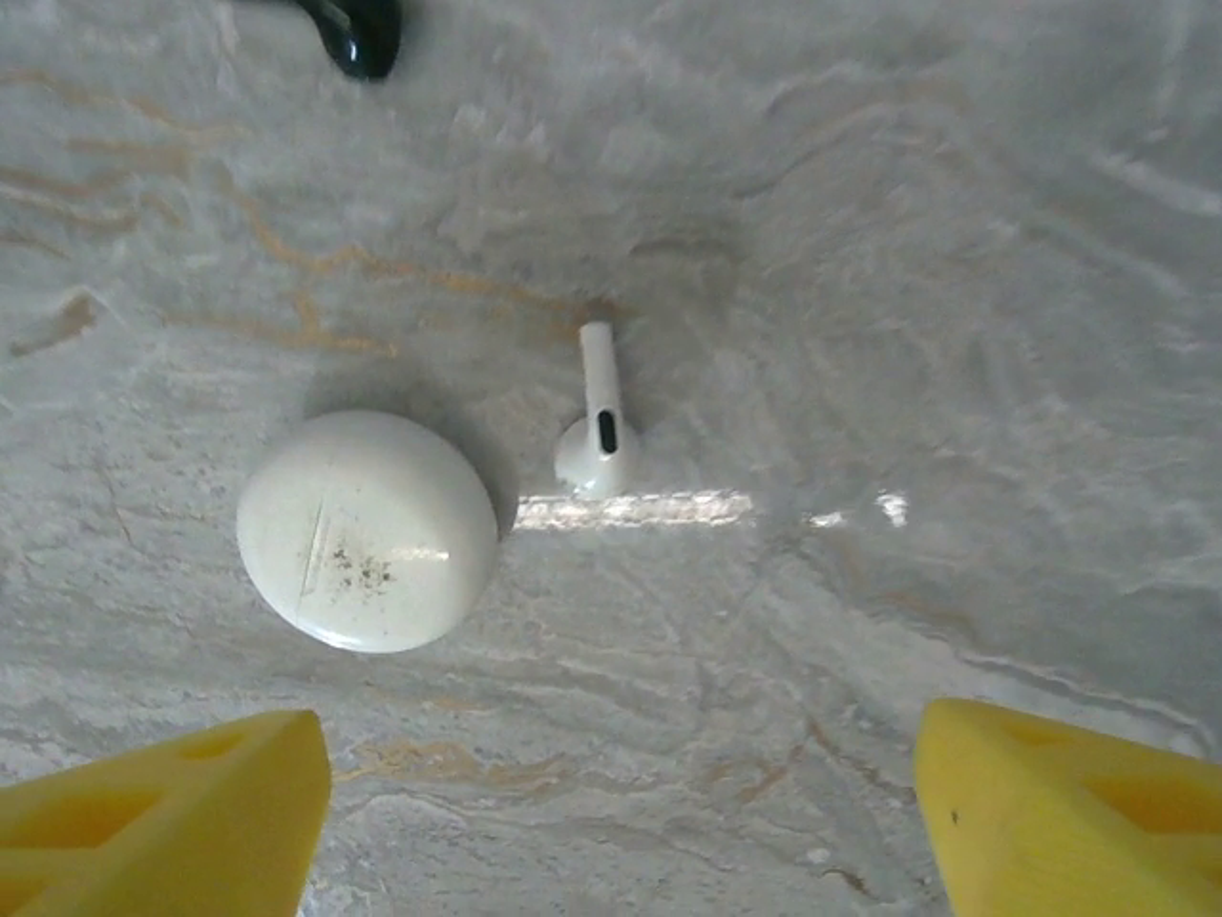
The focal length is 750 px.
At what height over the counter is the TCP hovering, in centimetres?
Around 6.3 centimetres
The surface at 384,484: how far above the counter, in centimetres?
Around 1.6 centimetres
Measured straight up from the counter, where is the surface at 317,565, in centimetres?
Around 2.0 centimetres
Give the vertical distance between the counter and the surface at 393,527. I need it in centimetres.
Around 1.8 centimetres
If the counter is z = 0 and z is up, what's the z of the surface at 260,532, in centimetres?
Around 1.8 centimetres
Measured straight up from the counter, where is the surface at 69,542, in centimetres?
Around 0.0 centimetres
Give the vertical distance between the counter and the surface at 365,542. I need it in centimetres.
Around 1.9 centimetres
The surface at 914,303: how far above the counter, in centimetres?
Around 0.0 centimetres
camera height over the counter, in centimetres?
Around 13.6 centimetres
